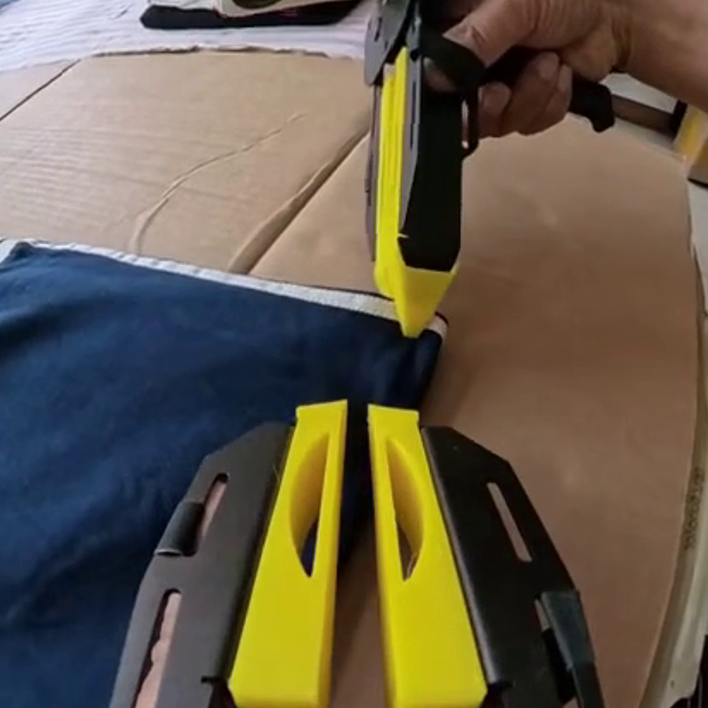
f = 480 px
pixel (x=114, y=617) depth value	16.4 cm
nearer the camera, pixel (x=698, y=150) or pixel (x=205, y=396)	pixel (x=205, y=396)
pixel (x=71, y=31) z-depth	85.1 cm
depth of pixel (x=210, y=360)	23.9 cm
